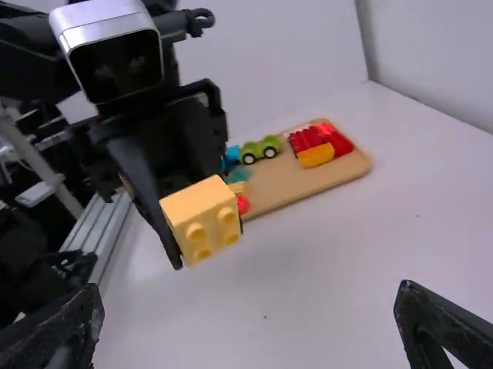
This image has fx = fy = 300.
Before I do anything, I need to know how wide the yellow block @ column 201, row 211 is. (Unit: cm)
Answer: 3.1 cm
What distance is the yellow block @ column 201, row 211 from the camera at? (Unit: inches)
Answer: 5.3 in
